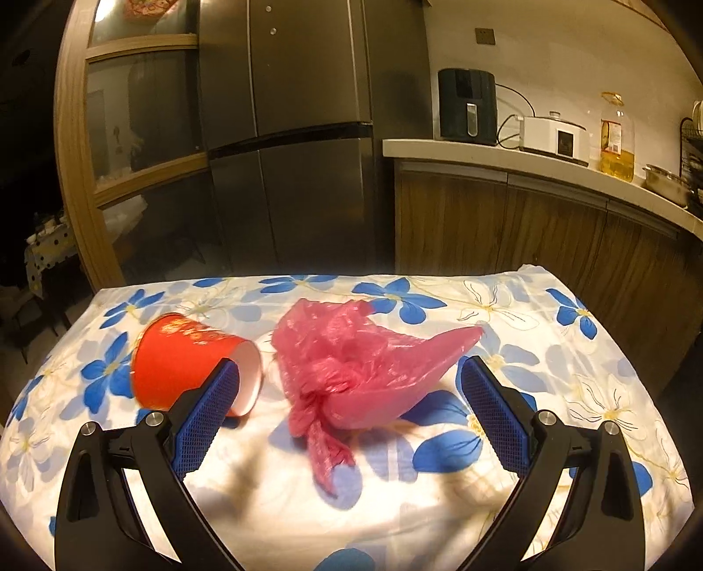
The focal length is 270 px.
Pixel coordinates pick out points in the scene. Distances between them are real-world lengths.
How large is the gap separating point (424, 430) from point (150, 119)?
50.47 inches

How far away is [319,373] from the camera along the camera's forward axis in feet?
0.406

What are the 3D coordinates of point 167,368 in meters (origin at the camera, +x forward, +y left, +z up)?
(0.139, 0.116, -0.051)

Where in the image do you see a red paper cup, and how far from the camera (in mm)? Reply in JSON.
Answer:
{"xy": [184, 364], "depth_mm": 140}

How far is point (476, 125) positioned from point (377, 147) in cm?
40.1

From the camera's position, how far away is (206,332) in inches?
6.42

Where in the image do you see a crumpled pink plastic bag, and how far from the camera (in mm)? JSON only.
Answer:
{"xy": [356, 369], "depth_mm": 126}

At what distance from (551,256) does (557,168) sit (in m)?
0.237

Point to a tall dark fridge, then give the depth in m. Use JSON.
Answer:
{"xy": [298, 131], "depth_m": 0.652}

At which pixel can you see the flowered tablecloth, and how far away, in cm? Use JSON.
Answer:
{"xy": [571, 351], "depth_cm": 20.2}

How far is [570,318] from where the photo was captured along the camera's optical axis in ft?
0.798

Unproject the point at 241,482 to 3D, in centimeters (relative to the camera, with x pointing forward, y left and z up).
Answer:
(12.0, 6.3, -11.4)

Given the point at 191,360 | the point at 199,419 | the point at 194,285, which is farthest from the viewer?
the point at 194,285

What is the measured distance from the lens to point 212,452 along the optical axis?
13.5 cm

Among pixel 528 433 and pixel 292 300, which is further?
pixel 292 300

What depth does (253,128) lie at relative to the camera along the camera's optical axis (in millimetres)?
719

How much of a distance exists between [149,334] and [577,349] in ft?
1.258

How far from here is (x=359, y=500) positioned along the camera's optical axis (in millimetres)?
112

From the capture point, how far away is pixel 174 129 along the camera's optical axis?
2.741 feet

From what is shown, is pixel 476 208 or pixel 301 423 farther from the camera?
pixel 476 208

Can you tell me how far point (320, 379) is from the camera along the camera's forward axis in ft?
0.399
